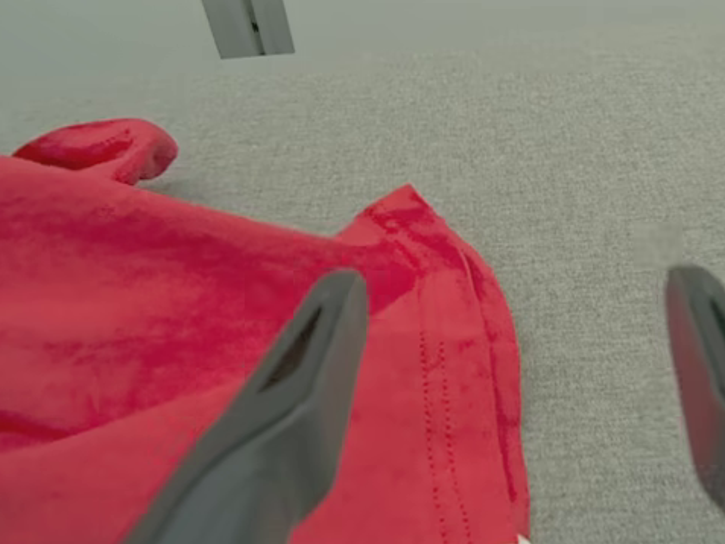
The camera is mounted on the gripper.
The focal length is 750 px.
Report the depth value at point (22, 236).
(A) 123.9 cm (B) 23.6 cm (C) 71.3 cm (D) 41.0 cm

(B) 23.6 cm

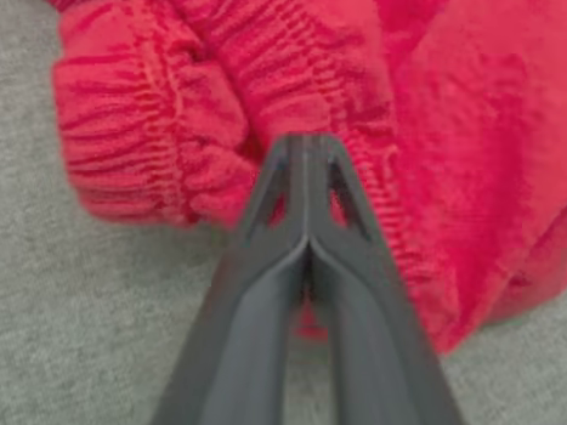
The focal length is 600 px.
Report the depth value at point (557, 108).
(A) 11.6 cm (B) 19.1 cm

(A) 11.6 cm

